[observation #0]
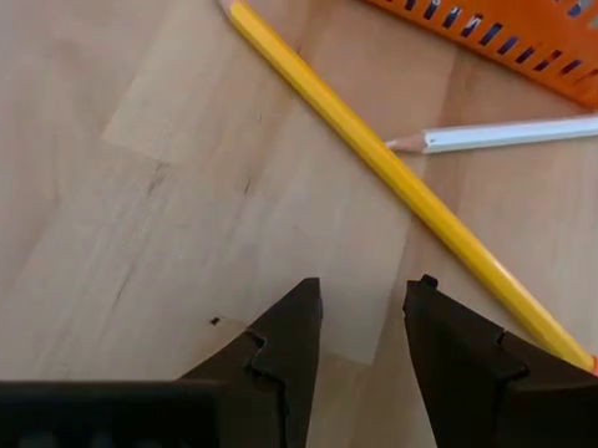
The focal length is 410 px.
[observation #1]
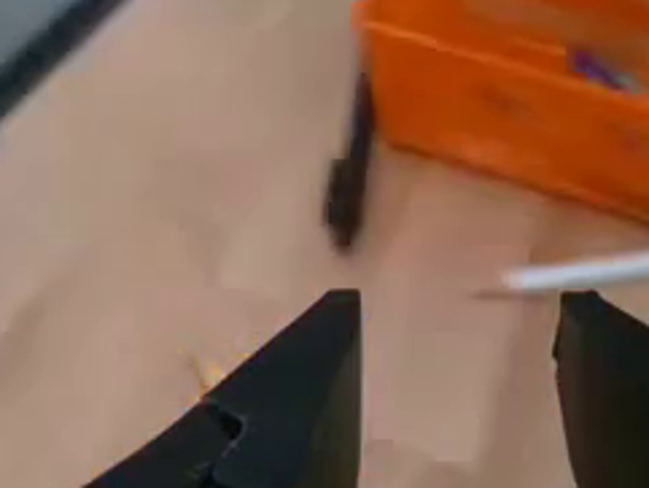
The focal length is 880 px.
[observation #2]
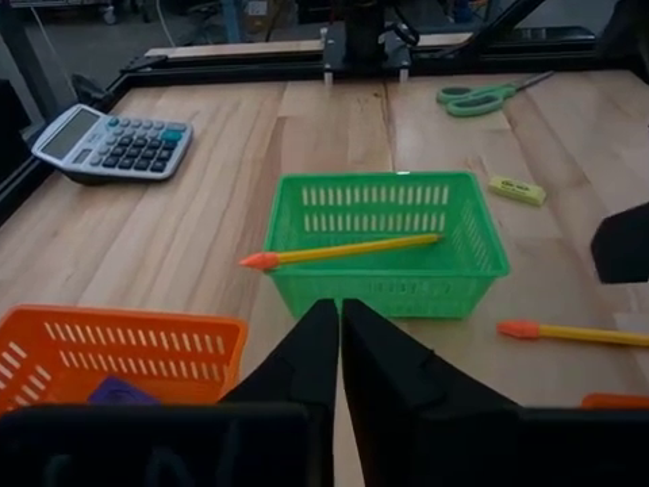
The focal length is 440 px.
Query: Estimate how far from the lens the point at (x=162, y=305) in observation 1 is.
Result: Roughly 26.8 cm
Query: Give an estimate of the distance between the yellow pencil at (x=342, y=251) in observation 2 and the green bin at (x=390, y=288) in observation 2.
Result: Roughly 4.8 cm
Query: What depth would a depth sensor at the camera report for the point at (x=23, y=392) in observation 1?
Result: Roughly 24.6 cm
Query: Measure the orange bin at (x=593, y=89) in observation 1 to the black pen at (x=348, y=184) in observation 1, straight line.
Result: Roughly 8.7 cm
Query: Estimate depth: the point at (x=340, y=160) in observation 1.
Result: Roughly 30.5 cm
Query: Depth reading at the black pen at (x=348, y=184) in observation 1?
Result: Roughly 29.6 cm
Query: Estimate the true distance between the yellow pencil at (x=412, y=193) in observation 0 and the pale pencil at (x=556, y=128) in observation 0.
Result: Roughly 5.7 cm
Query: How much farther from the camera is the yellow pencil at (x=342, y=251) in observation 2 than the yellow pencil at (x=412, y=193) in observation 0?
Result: 20.1 cm
